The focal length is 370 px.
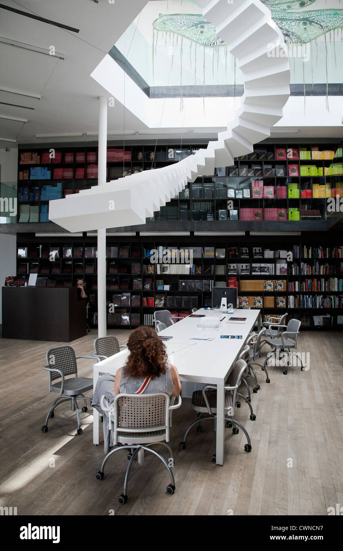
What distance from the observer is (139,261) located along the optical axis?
10883 millimetres

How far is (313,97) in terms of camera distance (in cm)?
913

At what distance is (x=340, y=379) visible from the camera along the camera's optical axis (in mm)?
6059

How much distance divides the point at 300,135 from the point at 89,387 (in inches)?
346

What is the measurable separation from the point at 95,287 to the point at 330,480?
8539 mm

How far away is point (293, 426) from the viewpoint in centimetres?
428

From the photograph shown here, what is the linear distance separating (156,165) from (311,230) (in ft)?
15.3

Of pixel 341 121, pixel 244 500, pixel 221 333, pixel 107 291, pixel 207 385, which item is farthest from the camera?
pixel 107 291

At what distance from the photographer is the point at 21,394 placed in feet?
17.4

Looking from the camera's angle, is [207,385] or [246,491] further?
[207,385]

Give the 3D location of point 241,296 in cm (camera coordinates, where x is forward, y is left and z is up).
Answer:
(1045, -199, -61)

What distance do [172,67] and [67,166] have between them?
4120mm

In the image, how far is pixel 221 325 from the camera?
21.1ft

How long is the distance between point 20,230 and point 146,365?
8.31 m

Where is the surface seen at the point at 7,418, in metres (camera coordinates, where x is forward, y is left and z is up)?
(4.45, 1.99, -1.74)

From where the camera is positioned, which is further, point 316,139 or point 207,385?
point 316,139

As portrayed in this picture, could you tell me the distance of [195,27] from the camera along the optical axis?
21.2ft

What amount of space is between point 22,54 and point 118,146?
456cm

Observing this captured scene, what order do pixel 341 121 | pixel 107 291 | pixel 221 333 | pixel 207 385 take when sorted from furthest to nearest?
pixel 107 291 → pixel 341 121 → pixel 221 333 → pixel 207 385

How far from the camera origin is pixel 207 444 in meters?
3.85

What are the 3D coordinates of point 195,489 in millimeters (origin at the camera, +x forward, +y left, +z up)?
(2988, -196, -1748)

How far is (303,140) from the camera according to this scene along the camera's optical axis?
1008 centimetres
